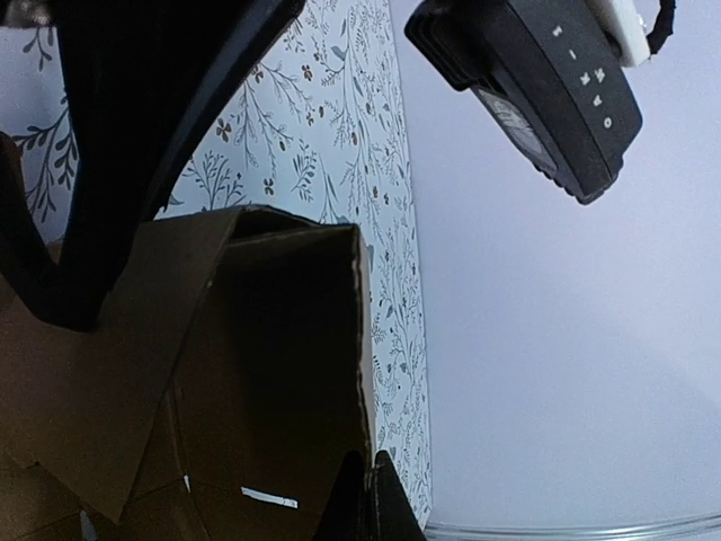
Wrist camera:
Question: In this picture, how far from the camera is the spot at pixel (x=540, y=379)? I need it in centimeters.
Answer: It's roughly 57.8 centimeters from the lens.

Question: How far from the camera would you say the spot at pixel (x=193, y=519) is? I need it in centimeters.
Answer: Roughly 15.8 centimeters from the viewpoint.

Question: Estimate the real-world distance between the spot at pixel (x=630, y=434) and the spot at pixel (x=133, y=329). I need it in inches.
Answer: roughly 29.4 inches

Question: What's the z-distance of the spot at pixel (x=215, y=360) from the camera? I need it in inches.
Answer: Close to 5.6 inches.

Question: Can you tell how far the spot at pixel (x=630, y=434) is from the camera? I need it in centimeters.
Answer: I'd estimate 52.1 centimeters.

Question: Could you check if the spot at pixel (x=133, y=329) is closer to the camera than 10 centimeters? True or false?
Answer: True.

